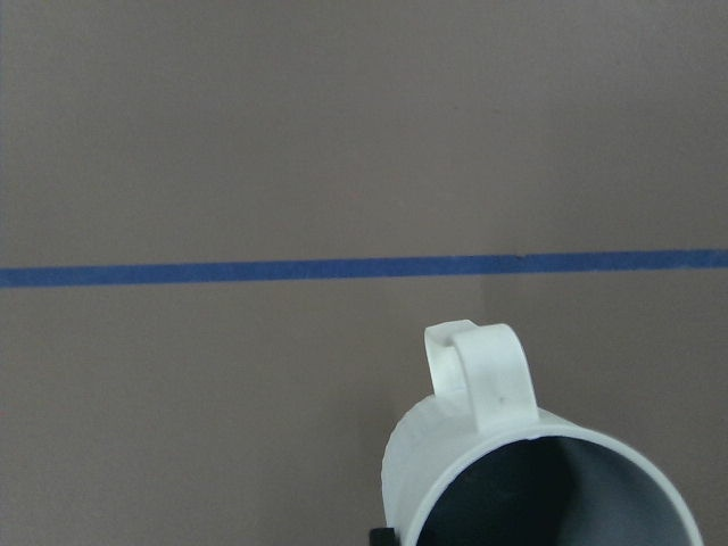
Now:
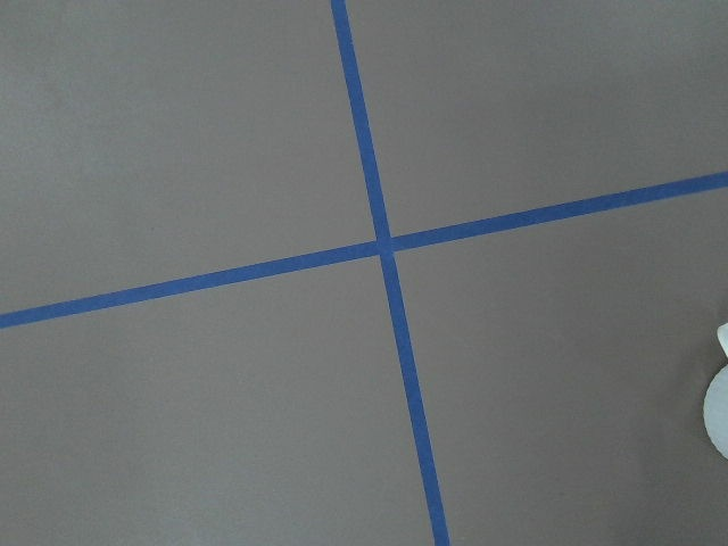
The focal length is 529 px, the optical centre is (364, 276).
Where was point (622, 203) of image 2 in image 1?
[305, 273]
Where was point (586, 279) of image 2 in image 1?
[241, 365]
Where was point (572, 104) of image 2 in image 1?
[265, 133]
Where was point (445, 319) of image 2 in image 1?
[48, 388]
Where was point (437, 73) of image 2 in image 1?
[99, 60]
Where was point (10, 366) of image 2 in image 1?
out of view
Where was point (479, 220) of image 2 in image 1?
[117, 264]
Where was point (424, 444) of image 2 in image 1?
out of view
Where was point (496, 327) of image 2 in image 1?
[114, 410]
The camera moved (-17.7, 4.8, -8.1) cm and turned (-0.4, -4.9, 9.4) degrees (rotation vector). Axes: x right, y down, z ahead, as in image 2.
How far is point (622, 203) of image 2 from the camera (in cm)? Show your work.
In image 1: (305, 273)
Lens distortion: small
With the camera's turn undone = (305, 273) rotated by (0.4, 4.9, -9.4) degrees = (350, 275)
Parallax in x = 350 − 622 = -272 px
Pixels from centre = 350 − 364 = -14 px
Depth = (focal length × move right − pixels from centre × move ahead) ÷ parallax = (529 × (-17.7) − (-14) × (-8.1)) ÷ (-272) = (-9363.3 − 113.4) ÷ (-272) = -9476.7 ÷ (-272) = 34.8 cm
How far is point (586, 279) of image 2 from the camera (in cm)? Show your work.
In image 1: (241, 365)
Lens distortion: small
With the camera's turn undone = (241, 365) rotated by (0.4, 4.9, -9.4) degrees = (303, 375)
Parallax in x = 303 − 586 = -283 px
Pixels from centre = 303 − 364 = -61 px
Depth = (focal length × move right − pixels from centre × move ahead) ÷ parallax = (529 × (-17.7) − (-61) × (-8.1)) ÷ (-283) = (-9363.3 − 494.1) ÷ (-283) = -9857.4 ÷ (-283) = 34.8 cm
